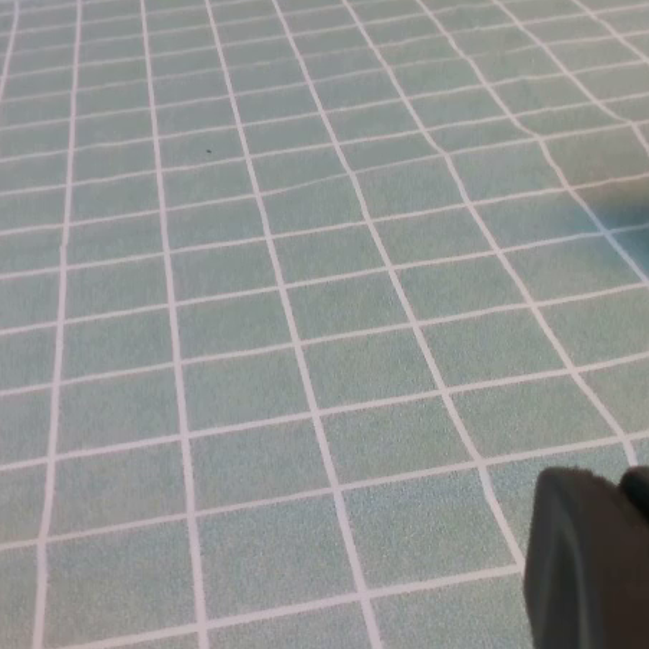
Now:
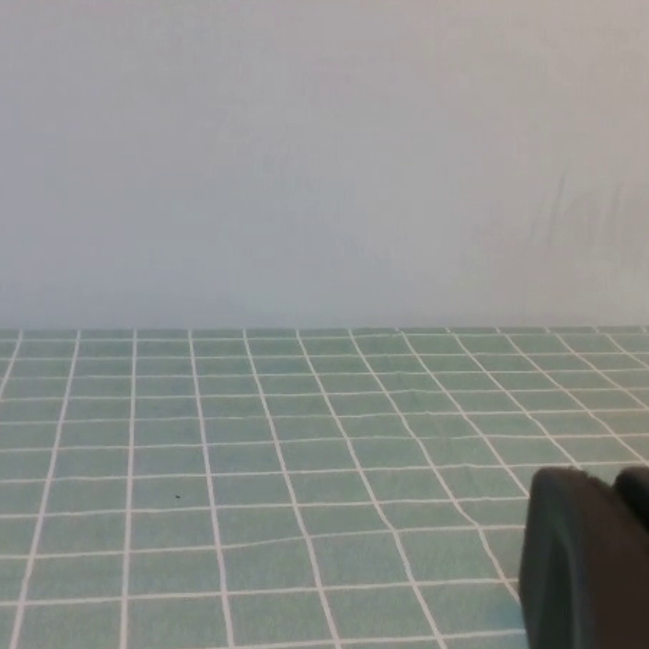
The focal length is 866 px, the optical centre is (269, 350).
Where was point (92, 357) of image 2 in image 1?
[98, 20]
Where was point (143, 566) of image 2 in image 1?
[180, 220]
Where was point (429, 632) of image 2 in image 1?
[487, 247]
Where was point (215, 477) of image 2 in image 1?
[246, 127]
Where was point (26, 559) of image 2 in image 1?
[61, 227]
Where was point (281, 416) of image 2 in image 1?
[312, 55]
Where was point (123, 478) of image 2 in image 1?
[148, 139]
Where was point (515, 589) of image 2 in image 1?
[581, 195]
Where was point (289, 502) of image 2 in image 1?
[329, 142]
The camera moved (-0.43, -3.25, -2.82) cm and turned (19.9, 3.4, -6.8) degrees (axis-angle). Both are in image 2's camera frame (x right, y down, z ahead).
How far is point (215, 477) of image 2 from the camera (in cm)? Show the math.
In image 1: (246, 127)
Lens distortion: small
With the camera's turn undone = (246, 127) rotated by (-19.9, -3.4, 6.8) degrees = (204, 428)
Disparity in y = 428 − 477 = -49 px
Pixels from centre = 428 − 350 = 78 px
Depth = (focal length × move down − pixels from centre × move ahead) / disparity = (866 × (-3.25) − 78 × (-2.82)) / (-49) = (-2814.5 − (-219.96)) / (-49) = -2594.54 / (-49) = 52.9 cm
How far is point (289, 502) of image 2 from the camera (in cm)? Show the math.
In image 1: (329, 142)
Lens distortion: small
With the camera's turn undone = (329, 142) rotated by (-19.9, -3.4, 6.8) degrees = (282, 452)
Disparity in y = 452 − 502 = -50 px
Pixels from centre = 452 − 350 = 102 px
Depth = (focal length × move down − pixels from centre × move ahead) / disparity = (866 × (-3.25) − 102 × (-2.82)) / (-50) = (-2814.5 − (-287.64)) / (-50) = -2526.86 / (-50) = 50.5 cm
